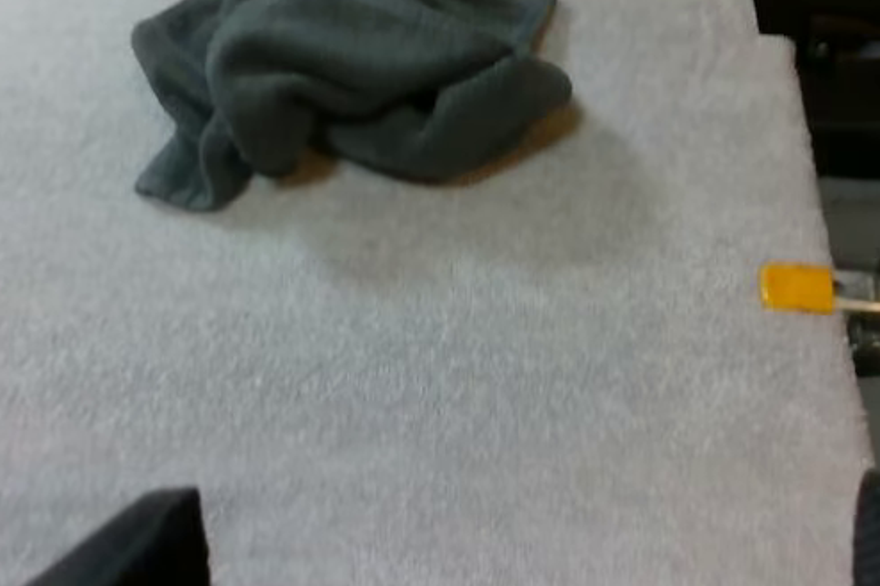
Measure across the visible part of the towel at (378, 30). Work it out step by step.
Physical size ≈ 25.2 cm
Edges: (140, 61), (551, 9)
Size in the image = √((551 − 140)² + (61 − 9)²) = 414 px
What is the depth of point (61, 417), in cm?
51.4
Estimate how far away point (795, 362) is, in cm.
51.8
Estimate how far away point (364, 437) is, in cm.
50.1
